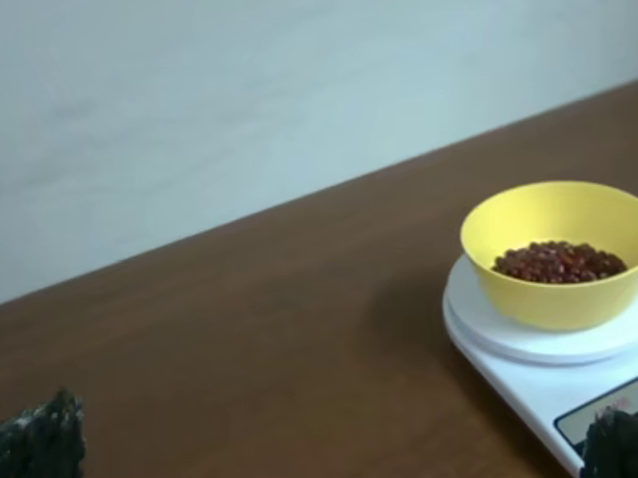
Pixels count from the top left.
Q: Check whether the distance from the camera to the surface at 271,148 exceeds 90 centimeters.
[A] No [B] Yes
A: A
Q: Check whether the distance from the camera to the surface at 12,2 exceeds 90 centimeters.
[A] Yes [B] No
A: B
Q: Check whether the distance from the camera to the surface at 222,37 exceeds 30 centimeters.
[A] Yes [B] No
A: A
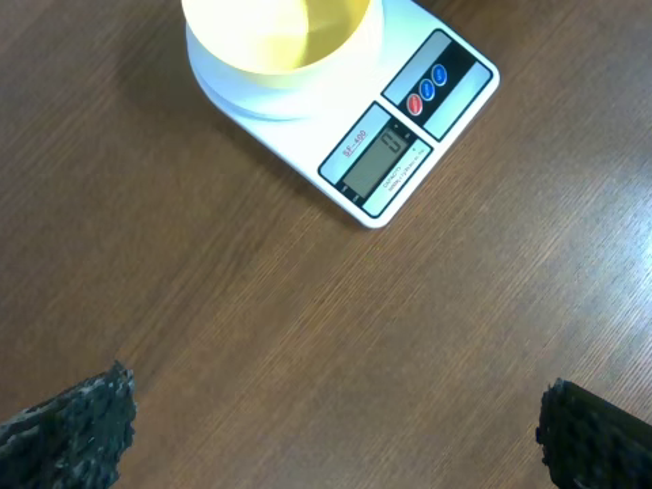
Q: Check whether the distance from the camera to the surface at 651,174 exceeds 20 centimeters.
[A] No [B] Yes
A: B
Q: Check whether the distance from the camera to the surface at 296,450 exceeds 20 centimeters.
[A] Yes [B] No
A: A
Q: Check whether the distance from the camera to the surface at 488,326 exceeds 10 centimeters.
[A] No [B] Yes
A: B
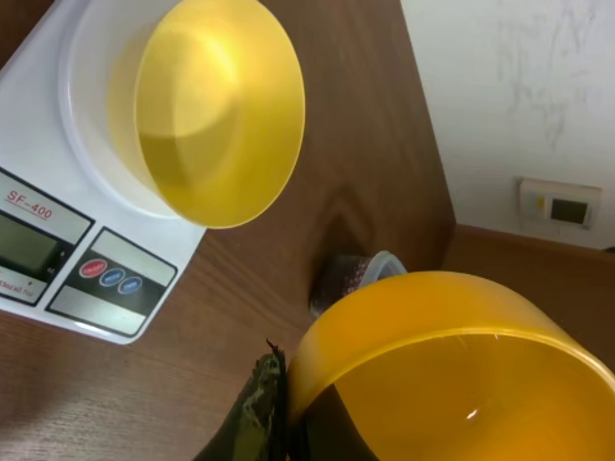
Q: Check whether the distance from the camera to the surface at 468,243 exceeds 160 centimeters.
[A] Yes [B] No
A: B
Q: Check whether the distance from the camera to the surface at 456,154 exceeds 110 centimeters.
[A] No [B] Yes
A: A
Q: Check whether the distance from the camera to the surface at 328,345 exceeds 5 centimeters.
[A] Yes [B] No
A: A
